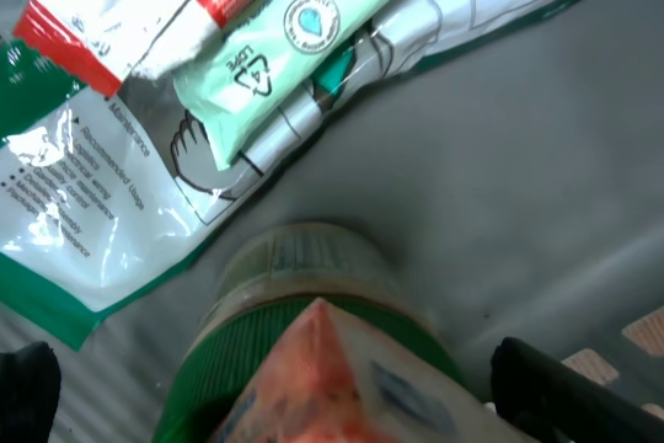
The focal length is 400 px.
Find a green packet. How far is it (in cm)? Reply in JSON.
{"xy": [241, 79], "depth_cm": 9.6}
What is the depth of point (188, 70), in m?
0.096
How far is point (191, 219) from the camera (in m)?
0.124
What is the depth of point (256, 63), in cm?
9.4
